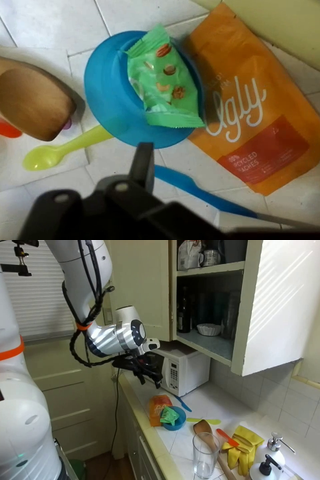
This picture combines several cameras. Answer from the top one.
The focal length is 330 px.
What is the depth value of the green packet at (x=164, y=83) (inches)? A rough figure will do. 12 inches.
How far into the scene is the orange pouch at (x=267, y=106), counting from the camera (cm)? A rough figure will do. 33 centimeters.
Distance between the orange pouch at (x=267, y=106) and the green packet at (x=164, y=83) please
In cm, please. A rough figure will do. 11 centimeters.
